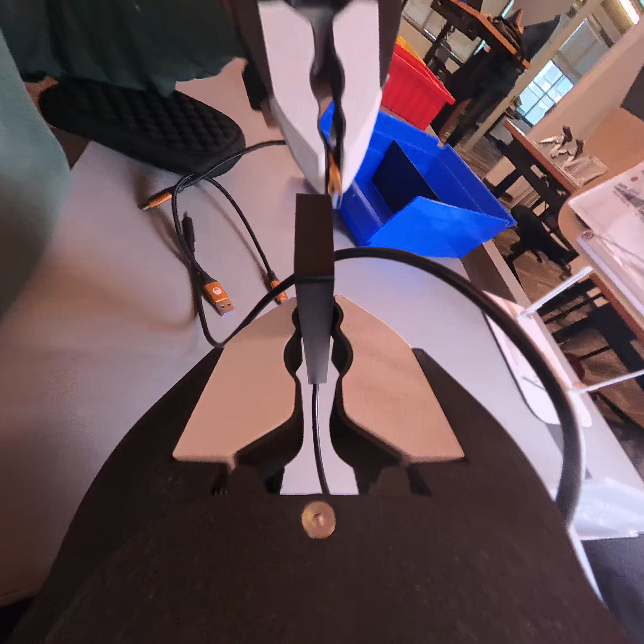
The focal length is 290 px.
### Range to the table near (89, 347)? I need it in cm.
17.8 centimetres

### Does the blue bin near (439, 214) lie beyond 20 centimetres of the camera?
yep

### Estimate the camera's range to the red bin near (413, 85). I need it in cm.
76.1 centimetres

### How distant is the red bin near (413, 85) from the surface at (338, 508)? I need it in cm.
100.3 centimetres

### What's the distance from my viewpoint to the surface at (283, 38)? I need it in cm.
14.9 centimetres

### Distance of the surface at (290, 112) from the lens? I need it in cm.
15.6 centimetres

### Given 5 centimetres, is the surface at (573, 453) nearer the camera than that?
nope

